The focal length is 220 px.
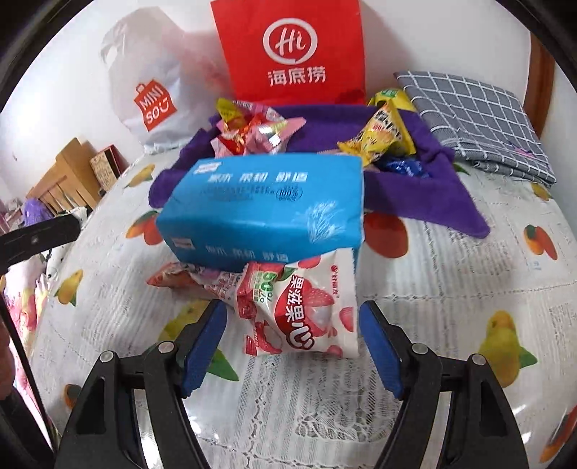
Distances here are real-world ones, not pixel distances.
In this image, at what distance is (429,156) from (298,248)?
8.03 inches

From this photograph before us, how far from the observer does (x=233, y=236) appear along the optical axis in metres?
0.140

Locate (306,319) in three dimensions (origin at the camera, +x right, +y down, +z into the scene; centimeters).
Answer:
(0.7, 4.1, 11.9)

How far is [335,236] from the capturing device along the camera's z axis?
4.68 inches

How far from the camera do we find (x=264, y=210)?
13.2 cm

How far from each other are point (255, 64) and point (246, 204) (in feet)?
0.989

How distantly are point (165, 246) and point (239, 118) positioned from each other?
0.193 meters

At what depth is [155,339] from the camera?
145mm

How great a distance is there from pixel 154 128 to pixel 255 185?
0.362m

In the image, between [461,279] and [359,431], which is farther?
[461,279]

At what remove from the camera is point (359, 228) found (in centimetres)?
11.9

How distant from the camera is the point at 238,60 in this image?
26.4cm

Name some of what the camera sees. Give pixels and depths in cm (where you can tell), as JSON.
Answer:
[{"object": "blue tissue pack", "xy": [263, 205], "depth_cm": 13.4}, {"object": "folded grey checked cloth", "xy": [480, 119]}]

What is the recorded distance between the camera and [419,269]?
6.12 inches

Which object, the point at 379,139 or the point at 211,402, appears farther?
the point at 379,139

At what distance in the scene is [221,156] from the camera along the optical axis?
260 mm

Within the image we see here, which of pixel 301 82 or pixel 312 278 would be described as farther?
pixel 301 82

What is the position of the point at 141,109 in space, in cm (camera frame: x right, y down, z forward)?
(-30.4, -27.2, 30.4)
